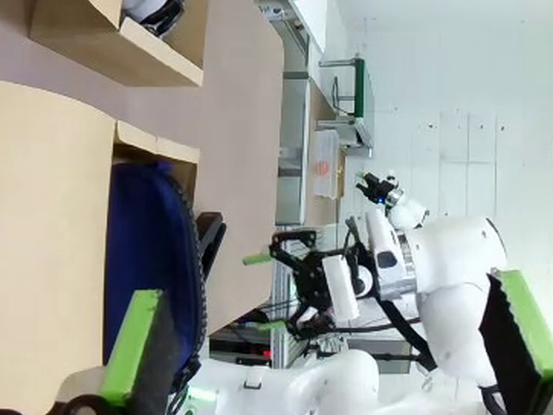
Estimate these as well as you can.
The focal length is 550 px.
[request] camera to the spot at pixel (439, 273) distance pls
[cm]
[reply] 69.6 cm
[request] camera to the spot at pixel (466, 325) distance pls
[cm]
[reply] 69.5 cm
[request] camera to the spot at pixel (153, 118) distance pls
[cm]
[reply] 64.7 cm
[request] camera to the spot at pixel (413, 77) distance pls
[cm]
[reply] 339.9 cm
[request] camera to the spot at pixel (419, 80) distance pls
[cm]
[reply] 339.0 cm
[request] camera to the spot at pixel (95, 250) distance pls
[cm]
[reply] 38.5 cm
